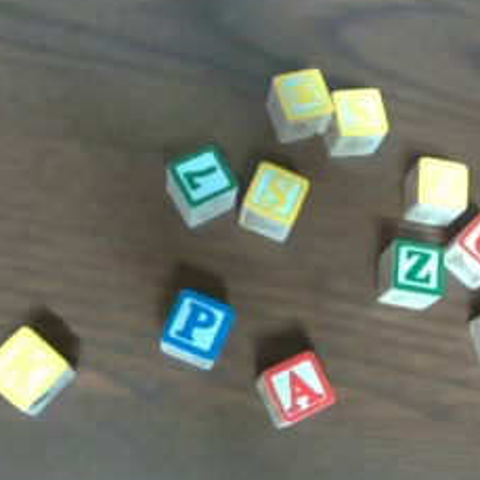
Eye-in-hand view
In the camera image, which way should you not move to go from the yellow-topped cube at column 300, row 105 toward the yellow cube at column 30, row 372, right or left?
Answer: right
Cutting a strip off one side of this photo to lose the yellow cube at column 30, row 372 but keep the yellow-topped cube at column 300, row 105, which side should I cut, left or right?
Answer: left
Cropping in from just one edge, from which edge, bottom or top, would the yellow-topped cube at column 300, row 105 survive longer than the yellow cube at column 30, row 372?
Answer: bottom
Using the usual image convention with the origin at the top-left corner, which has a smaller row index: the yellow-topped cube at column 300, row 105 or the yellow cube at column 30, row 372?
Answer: the yellow-topped cube
